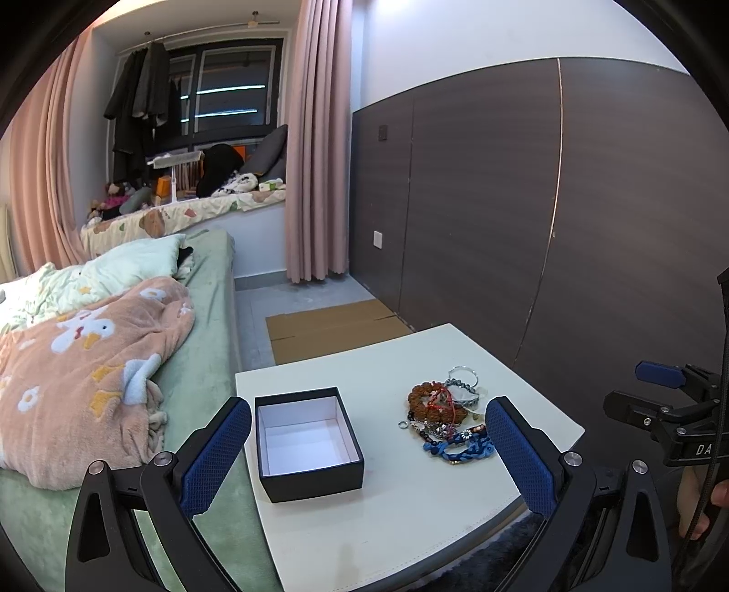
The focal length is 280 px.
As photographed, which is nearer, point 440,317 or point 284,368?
point 284,368

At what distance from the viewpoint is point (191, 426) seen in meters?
0.32

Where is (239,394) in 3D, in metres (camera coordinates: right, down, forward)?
(-0.193, 0.118, 0.383)

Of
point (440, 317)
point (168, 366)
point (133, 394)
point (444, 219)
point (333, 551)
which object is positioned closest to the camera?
point (333, 551)

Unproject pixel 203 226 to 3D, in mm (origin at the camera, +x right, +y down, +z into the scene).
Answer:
(-1005, -560, 1459)

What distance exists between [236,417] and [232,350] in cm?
54.0

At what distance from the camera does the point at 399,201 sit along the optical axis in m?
1.28

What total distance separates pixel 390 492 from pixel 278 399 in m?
0.17

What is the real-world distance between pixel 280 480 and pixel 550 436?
354 mm

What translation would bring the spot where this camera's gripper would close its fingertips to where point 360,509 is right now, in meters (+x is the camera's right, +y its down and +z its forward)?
(-0.006, 0.167, 0.114)

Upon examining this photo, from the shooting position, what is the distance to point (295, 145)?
1348 mm

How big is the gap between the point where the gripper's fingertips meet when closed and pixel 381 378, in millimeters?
315

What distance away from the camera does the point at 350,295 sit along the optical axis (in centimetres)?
173.4

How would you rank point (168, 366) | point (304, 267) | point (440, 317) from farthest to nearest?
point (304, 267), point (440, 317), point (168, 366)

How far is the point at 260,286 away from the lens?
5.962ft

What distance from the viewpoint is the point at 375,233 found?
155.7cm

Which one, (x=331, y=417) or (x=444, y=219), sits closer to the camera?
(x=331, y=417)

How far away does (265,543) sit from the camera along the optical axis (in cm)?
19.9

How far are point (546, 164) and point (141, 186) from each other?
8.878 feet

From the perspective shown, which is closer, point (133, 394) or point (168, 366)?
point (133, 394)

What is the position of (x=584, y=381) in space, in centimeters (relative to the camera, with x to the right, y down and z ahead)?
(59.7, 17.8, 58.3)

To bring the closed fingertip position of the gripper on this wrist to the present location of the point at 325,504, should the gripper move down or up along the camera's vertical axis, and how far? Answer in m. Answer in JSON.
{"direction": "down", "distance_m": 0.164}

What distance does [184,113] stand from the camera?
1611mm

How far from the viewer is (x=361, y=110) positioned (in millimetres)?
1399

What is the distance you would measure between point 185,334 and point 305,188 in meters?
1.28

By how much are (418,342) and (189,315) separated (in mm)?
514

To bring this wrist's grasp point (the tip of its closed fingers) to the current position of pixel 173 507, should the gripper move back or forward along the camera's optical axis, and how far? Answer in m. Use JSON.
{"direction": "back", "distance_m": 0.087}
